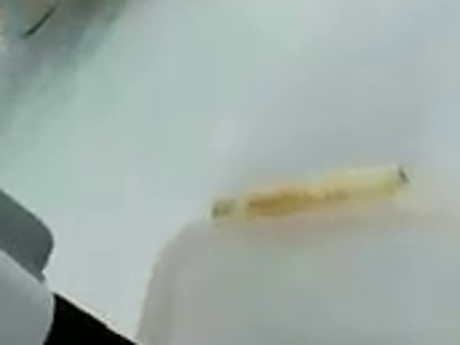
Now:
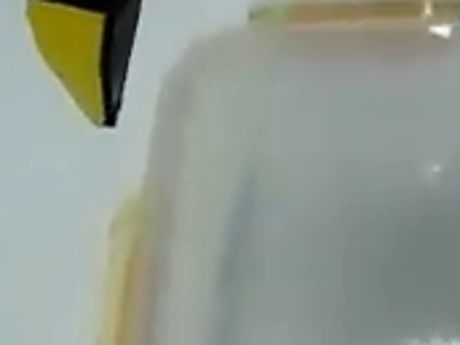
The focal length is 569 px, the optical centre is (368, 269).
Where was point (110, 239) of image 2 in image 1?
out of view
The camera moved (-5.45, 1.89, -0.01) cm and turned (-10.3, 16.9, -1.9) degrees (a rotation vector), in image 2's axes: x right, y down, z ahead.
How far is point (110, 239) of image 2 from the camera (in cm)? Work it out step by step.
Same point in image 1: out of view, so can't triangulate
Depth ≈ 21.6 cm
